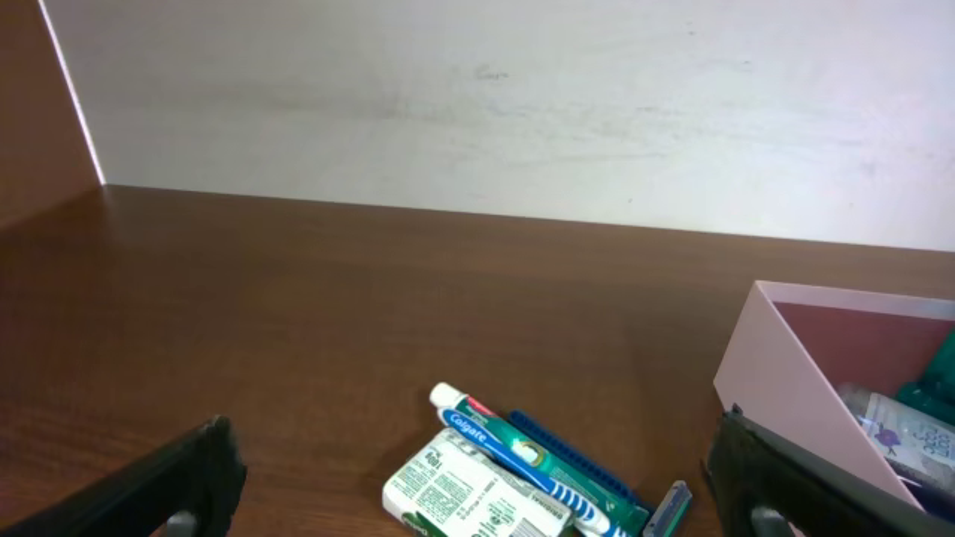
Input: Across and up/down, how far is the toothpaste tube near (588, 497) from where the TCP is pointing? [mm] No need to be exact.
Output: It needs 60 millimetres right and 156 millimetres down.
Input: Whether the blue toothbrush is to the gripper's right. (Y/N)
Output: Y
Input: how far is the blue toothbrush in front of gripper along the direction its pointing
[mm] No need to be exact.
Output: 131 millimetres along the approach axis.
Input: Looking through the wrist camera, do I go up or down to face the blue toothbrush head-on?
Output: It has to go down to point at the blue toothbrush.
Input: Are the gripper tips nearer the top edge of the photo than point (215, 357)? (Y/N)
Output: N.
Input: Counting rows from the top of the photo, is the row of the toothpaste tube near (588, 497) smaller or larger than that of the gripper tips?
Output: The row number is larger for the toothpaste tube near (588, 497).
